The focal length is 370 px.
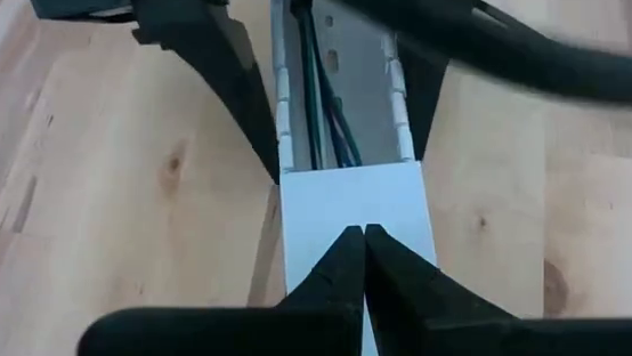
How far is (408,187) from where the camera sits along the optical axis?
0.12 m

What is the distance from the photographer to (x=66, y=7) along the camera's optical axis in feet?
0.38

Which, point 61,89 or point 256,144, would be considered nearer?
point 256,144

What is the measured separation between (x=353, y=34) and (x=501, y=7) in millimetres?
110

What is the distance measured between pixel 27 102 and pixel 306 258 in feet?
0.60

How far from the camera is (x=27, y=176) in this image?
191 millimetres

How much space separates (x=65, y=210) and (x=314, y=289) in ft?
0.56

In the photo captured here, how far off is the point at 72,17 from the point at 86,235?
0.349 feet

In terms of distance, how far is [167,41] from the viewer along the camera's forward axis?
0.412 ft

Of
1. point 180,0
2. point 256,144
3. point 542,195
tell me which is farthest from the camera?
point 542,195

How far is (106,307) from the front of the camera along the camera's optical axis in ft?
0.57

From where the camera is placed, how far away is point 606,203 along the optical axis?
174 mm

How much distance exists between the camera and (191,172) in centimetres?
18.8

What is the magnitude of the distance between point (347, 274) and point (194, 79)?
16.4 cm

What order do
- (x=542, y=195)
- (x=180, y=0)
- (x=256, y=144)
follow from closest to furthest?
(x=180, y=0) < (x=256, y=144) < (x=542, y=195)

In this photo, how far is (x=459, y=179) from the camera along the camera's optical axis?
181 millimetres

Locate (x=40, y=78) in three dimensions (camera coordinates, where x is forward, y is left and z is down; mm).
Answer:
(206, 151, -55)

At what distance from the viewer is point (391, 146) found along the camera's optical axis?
139 millimetres

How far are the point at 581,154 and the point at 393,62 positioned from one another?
0.12 m

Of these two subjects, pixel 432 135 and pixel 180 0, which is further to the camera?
pixel 432 135

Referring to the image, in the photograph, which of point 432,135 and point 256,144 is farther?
point 432,135

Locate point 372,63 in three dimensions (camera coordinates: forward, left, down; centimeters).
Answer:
(14.9, -2.3, -4.6)

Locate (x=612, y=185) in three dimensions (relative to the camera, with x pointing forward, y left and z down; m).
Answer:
(0.176, -0.146, 0.004)
